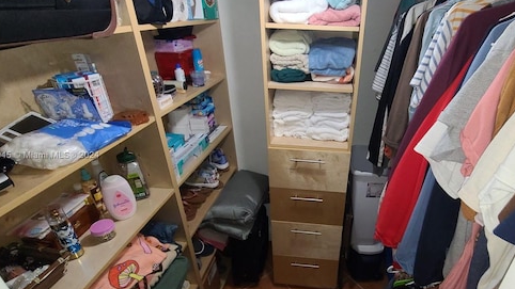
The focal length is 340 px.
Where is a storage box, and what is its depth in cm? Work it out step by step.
Pixel: (73, 212)
Edge pixels: (11, 235), (94, 205)
Size in the image = sqrt((94 - 11)^2 + (235 - 205)^2) = 88 px
Real size ≈ 29.9 cm
Distance from the camera = focal length * real size / size in the image = 340 * 29.9 / 88 = 115.5 cm
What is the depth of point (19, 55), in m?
1.027
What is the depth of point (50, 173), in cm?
90.7
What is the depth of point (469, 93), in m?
0.835
